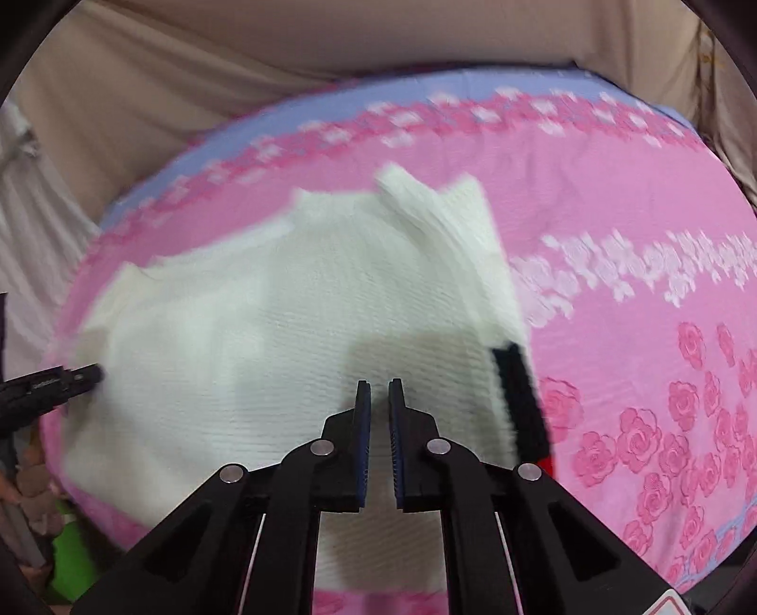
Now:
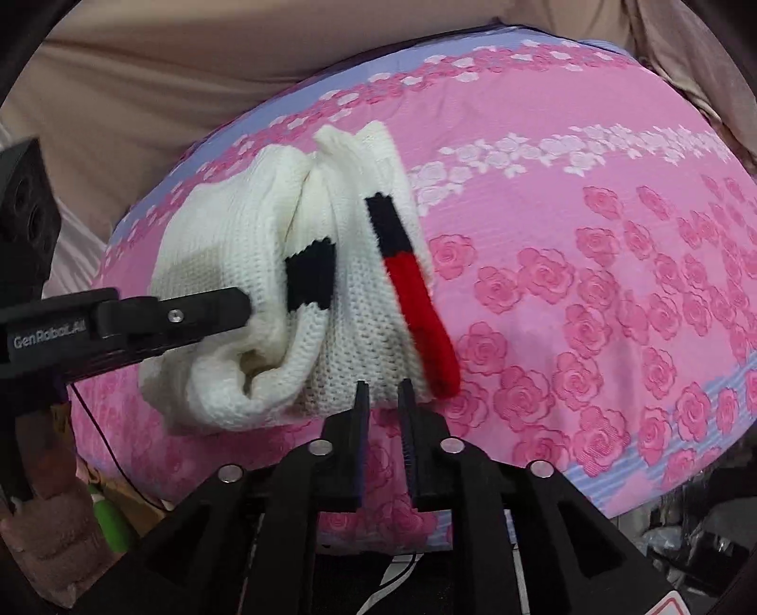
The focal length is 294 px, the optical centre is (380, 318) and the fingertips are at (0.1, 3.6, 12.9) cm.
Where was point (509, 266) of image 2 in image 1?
[610, 431]
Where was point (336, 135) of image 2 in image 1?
[415, 189]
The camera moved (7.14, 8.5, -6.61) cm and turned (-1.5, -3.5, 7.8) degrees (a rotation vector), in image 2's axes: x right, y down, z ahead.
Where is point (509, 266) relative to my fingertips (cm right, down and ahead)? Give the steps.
In image 1: (610, 431)
Lens distortion: too large to triangulate
Depth ≈ 19.3 cm
Right of the camera ≈ 9.1 cm
Down from the camera ≈ -3.8 cm
From the fingertips = (right, down, depth) - fingertips = (9.1, -3.8, 19.3) - (0.1, 3.6, 12.9) = (9.0, -7.4, 6.4) cm
Between the fingers? no
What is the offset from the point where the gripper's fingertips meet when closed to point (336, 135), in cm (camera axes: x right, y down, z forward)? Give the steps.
In image 1: (415, 189)
Lens distortion: too large to triangulate
Depth ≈ 21.6 cm
Right of the camera ≈ -3.8 cm
Down from the camera ≈ -15.9 cm
From the fingertips = (right, down, depth) - fingertips = (-3.8, -15.9, 21.6) - (0.1, 3.6, 12.9) = (-3.9, -19.5, 8.7) cm
Between the fingers? no
